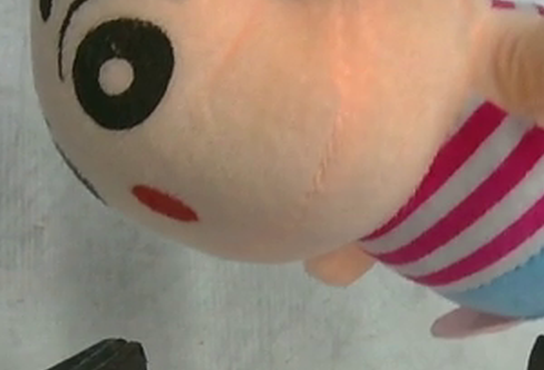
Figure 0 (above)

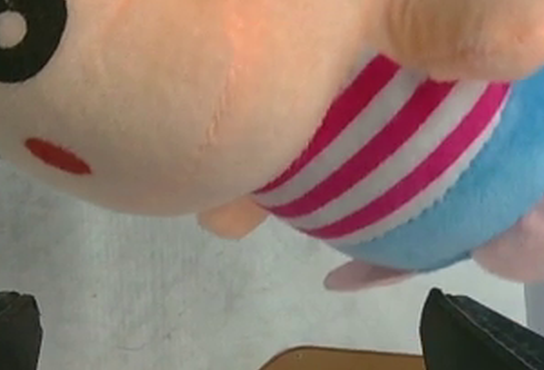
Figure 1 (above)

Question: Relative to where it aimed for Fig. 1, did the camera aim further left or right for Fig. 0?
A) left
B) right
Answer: A) left

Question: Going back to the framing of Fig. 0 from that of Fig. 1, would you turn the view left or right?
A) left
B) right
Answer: A) left

